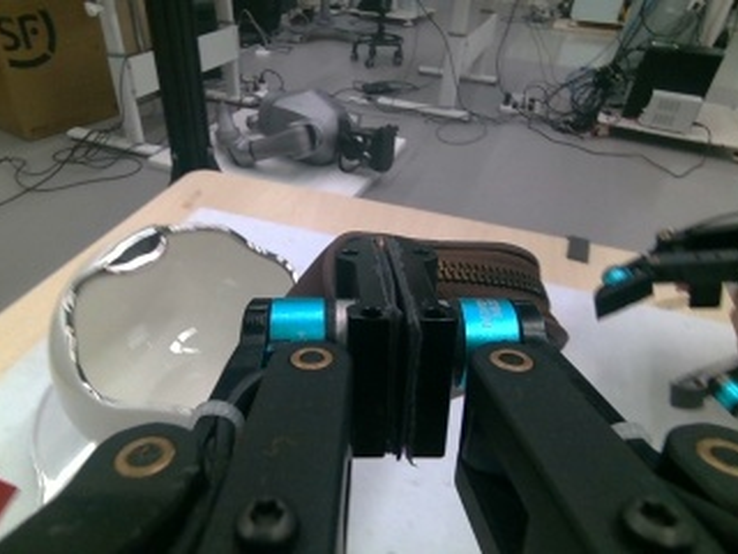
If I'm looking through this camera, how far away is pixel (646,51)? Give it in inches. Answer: Estimated at 92 inches.
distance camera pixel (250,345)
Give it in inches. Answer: It's roughly 3 inches from the lens.
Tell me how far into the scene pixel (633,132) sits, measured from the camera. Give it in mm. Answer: It's roughly 2499 millimeters from the lens.
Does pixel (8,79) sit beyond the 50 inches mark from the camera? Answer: yes
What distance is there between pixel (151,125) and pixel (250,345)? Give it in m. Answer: About 2.41 meters.
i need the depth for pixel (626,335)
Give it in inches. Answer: Its depth is about 16 inches.
